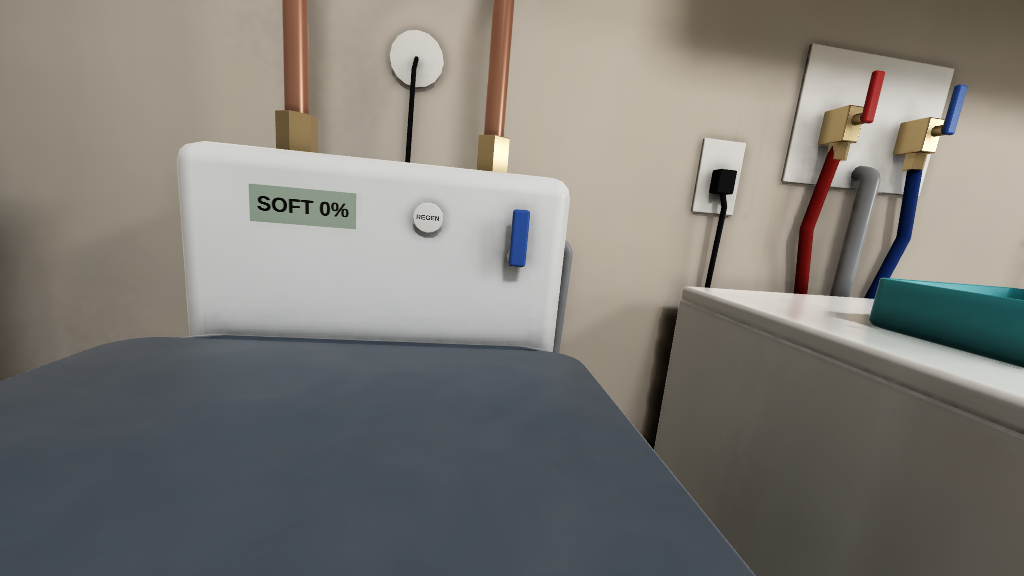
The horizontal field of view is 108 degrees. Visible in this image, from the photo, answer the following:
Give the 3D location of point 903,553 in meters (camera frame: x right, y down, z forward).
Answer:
(0.282, 0.191, 0.273)

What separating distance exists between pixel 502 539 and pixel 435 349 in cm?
19.4

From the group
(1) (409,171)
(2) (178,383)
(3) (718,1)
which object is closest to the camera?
(2) (178,383)

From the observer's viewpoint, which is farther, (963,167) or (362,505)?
(963,167)

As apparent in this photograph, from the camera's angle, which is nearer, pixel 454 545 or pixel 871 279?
pixel 454 545

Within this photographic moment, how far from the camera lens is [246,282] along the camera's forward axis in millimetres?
347

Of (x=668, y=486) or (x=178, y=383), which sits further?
(x=178, y=383)

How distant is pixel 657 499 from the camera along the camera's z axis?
164mm

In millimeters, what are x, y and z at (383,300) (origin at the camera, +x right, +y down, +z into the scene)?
(-124, 12, 366)

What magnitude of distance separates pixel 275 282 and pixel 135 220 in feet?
1.06

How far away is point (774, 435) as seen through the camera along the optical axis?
1.268 ft

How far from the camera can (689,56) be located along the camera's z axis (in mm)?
548

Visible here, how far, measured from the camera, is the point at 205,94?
1.573ft

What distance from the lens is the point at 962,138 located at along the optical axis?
2.074 feet

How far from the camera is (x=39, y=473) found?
0.15 metres

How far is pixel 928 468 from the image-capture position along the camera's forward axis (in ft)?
0.86

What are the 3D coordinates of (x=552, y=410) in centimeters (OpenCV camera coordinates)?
(2.5, 7.5, 23.2)

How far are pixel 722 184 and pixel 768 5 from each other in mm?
262

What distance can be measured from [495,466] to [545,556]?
50 mm

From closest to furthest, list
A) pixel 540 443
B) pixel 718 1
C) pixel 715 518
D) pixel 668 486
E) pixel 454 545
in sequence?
1. pixel 454 545
2. pixel 668 486
3. pixel 540 443
4. pixel 715 518
5. pixel 718 1

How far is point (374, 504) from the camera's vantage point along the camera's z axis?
0.483 feet

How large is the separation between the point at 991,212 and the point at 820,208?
0.38m
